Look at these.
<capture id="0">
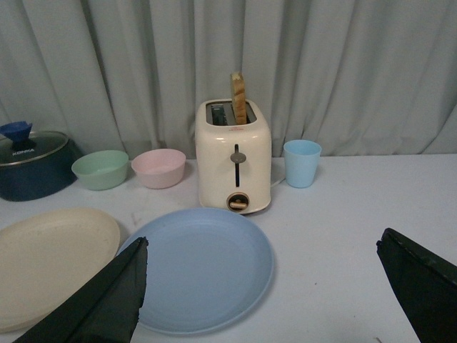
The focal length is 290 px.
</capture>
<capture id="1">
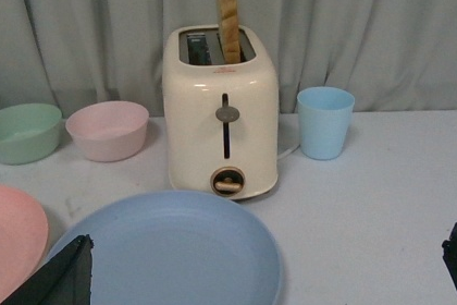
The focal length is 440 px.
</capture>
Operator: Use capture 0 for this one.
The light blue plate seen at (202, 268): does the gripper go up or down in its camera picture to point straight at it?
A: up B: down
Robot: B
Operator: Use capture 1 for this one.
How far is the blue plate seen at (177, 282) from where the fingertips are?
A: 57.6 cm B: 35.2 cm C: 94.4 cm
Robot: B
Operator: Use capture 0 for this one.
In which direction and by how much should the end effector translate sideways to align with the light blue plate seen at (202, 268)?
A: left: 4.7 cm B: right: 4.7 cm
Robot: A
